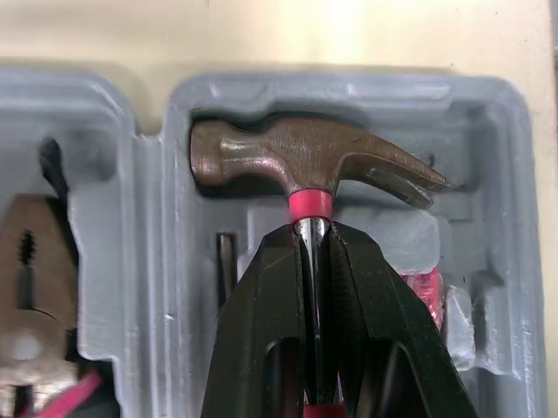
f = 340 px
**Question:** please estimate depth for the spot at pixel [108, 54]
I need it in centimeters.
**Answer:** Maybe 11.2 centimeters.

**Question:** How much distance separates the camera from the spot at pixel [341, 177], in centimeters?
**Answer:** 10.5 centimeters from the camera.

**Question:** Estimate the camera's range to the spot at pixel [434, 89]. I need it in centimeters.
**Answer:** 11.0 centimeters, roughly.

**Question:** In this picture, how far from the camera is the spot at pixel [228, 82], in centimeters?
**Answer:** 10.3 centimeters.

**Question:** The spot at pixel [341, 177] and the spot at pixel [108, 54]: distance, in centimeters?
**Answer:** Roughly 8.6 centimeters in a straight line.

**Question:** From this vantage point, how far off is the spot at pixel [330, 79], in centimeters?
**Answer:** Maybe 10.7 centimeters.

